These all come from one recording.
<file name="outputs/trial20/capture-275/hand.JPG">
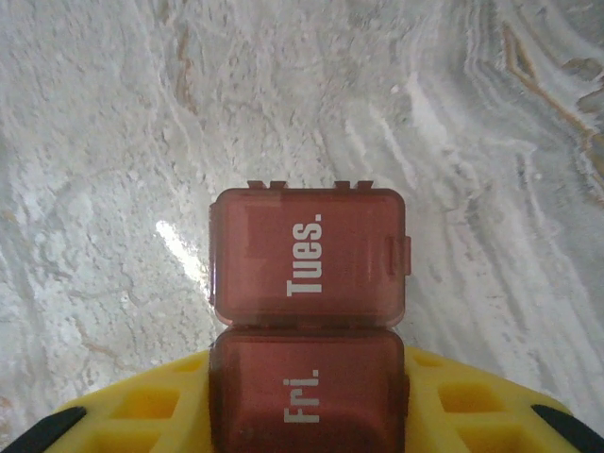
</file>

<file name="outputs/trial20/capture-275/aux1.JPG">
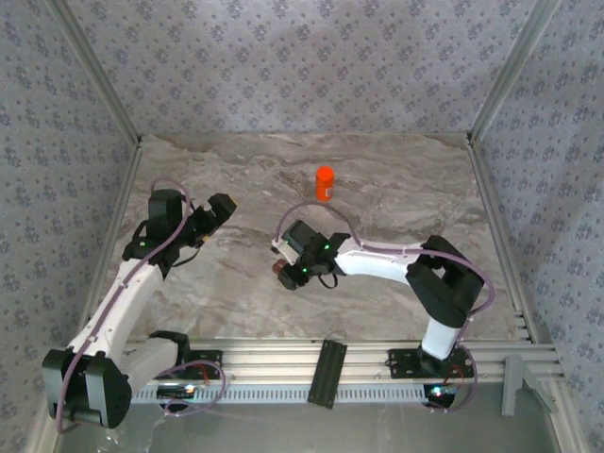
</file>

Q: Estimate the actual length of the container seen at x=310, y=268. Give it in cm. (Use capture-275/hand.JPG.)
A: 4.0 centimetres
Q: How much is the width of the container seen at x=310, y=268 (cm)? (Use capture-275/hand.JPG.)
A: 2.7 centimetres
